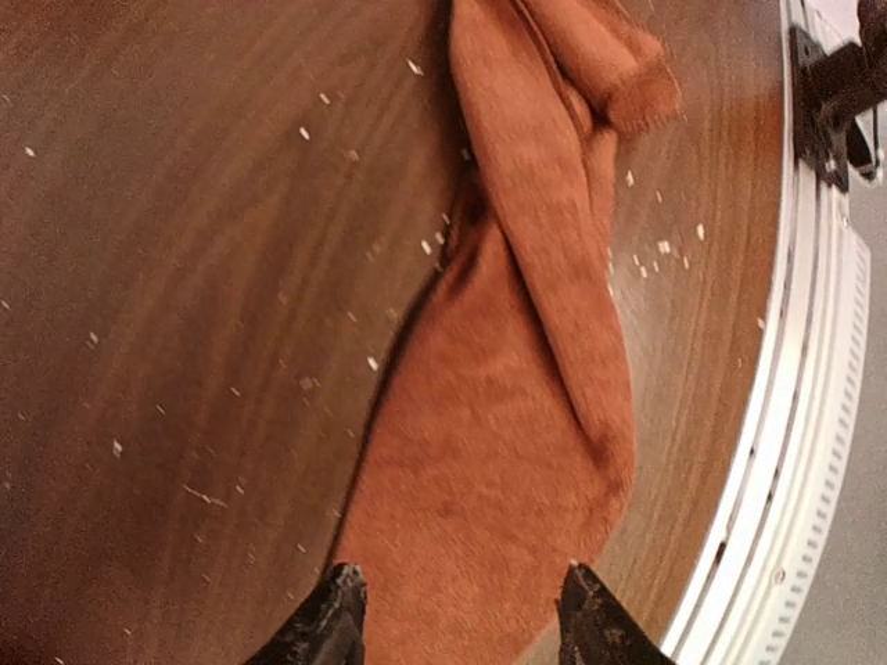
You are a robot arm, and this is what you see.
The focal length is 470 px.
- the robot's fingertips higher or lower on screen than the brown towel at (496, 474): lower
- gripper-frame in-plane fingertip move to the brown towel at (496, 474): right: 15 mm, down: 36 mm
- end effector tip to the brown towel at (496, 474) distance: 92 mm
